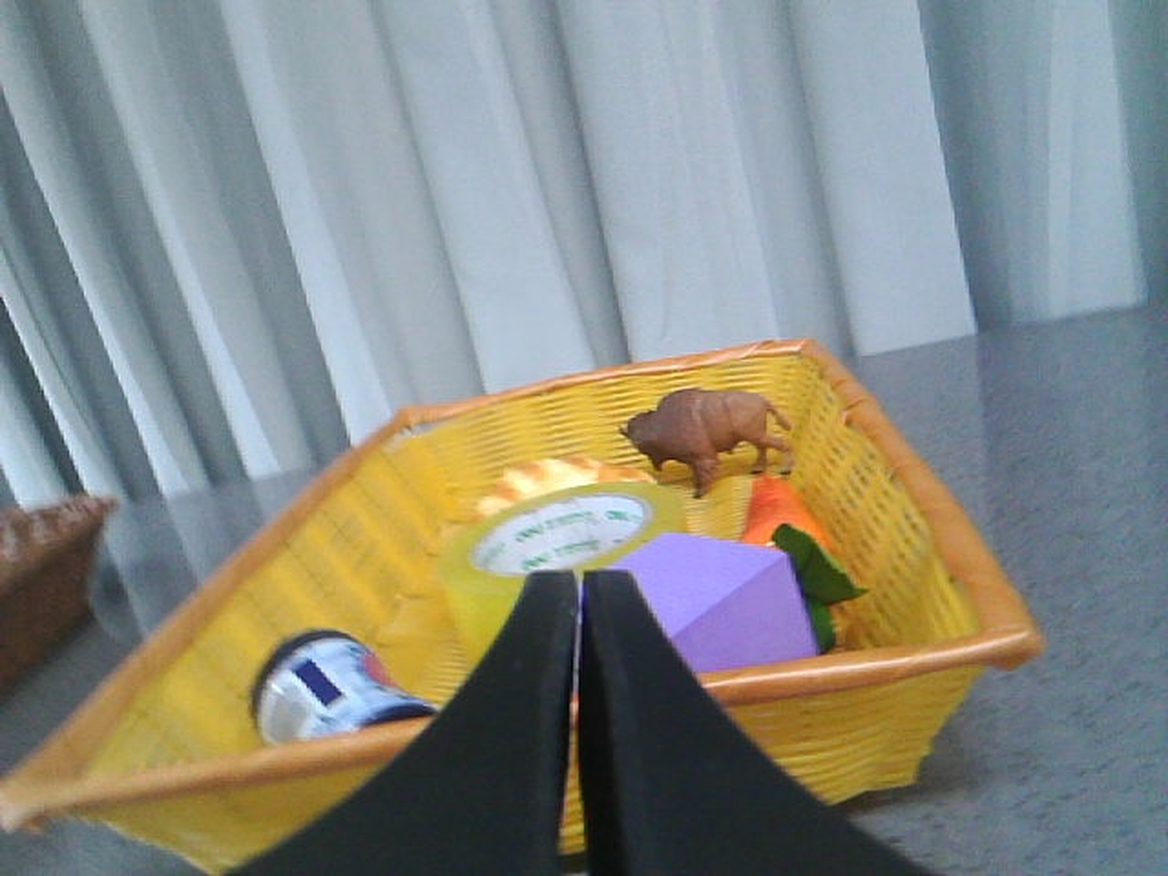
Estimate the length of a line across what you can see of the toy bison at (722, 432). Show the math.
Actual size ≈ 8.0 cm
Edge pixels: (648, 456), (782, 413)
Apparent size = √((782 - 648)² + (456 - 413)²) = 141 px
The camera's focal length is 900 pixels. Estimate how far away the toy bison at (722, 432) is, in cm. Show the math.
Depth = focal length · actual size / apparent size = 900 · 8.0 / 141 = 51.1 cm
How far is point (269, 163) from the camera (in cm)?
75.2
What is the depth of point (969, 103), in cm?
70.2
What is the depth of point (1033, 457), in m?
0.486
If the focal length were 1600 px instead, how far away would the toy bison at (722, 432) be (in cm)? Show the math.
Depth = focal length · actual size / apparent size = 1600 · 8.0 / 141 = 90.8 cm
